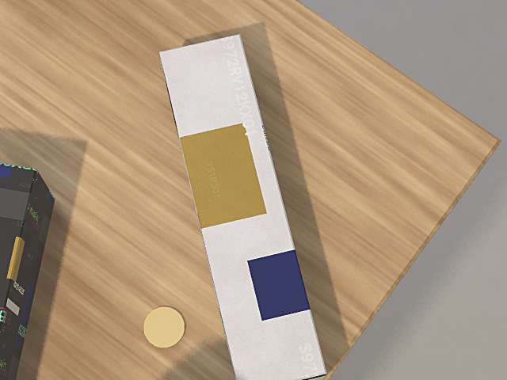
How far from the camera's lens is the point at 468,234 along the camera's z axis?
1455 millimetres

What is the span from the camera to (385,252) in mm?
641

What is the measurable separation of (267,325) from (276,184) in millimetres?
73

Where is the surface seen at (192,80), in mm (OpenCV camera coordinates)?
(-32, -57, 626)

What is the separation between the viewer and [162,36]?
672 mm

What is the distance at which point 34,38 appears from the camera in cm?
67.2

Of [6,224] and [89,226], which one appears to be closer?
[6,224]

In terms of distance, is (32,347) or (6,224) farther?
(32,347)

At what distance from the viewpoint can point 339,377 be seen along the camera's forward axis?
1410 mm

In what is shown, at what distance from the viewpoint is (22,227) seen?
0.582 metres

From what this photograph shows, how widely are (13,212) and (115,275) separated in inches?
3.04

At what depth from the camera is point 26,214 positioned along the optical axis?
1.916 feet

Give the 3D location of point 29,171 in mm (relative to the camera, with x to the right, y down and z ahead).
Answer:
(-110, -9, 589)

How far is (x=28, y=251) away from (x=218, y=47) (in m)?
0.145

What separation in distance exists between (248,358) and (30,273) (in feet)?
0.400

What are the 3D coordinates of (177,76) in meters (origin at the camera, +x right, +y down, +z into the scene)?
(-0.040, -0.059, 0.626)

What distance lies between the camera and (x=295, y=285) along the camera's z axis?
23.54 inches

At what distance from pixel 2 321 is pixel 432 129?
25.4 centimetres

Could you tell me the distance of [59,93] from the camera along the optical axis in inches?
26.11

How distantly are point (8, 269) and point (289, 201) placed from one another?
159 mm
